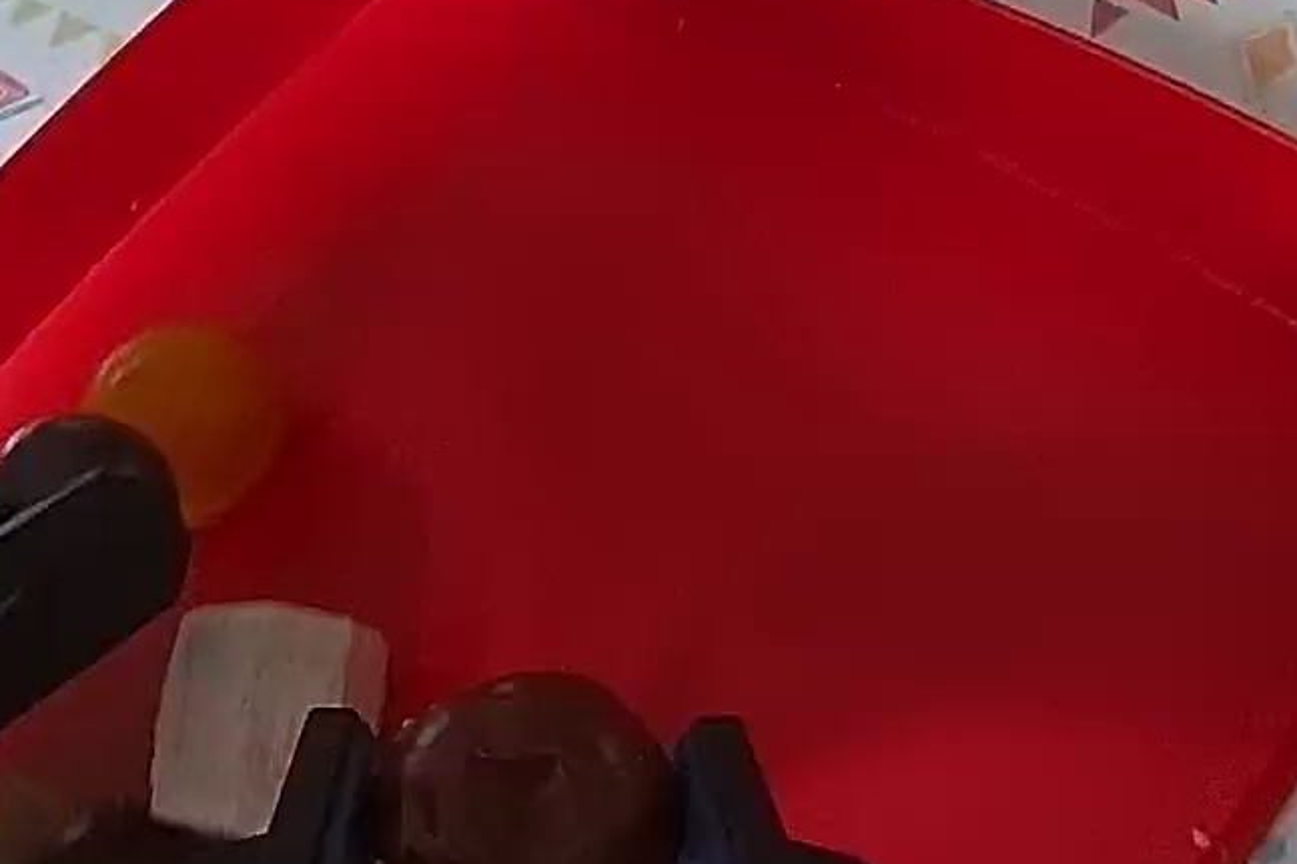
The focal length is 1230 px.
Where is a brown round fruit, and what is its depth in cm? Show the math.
Location: (526, 820)
Endpoints: (375, 828), (680, 828)
Size in the image = 680 - 375 = 305 px
Actual size ≈ 2.7 cm
Depth = focal length · actual size / size in the image = 1230 · 2.7 / 305 = 10.9 cm
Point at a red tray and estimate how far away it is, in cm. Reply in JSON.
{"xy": [865, 181], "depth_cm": 19.0}
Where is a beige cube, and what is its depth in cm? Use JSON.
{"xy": [261, 710], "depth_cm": 15.2}
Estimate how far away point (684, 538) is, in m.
0.172
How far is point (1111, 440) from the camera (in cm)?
15.4
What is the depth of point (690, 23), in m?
0.219
